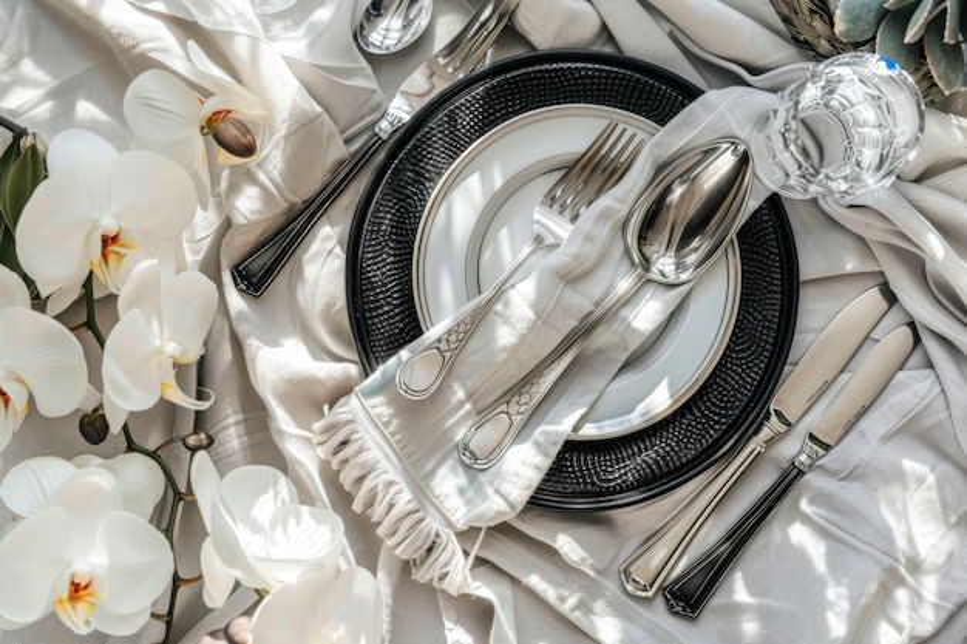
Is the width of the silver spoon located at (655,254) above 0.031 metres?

Yes.

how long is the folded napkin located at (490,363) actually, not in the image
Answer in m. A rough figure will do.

0.36 metres.

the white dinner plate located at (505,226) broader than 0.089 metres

Yes.

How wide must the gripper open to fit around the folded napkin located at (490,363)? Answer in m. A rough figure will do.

0.11 metres.

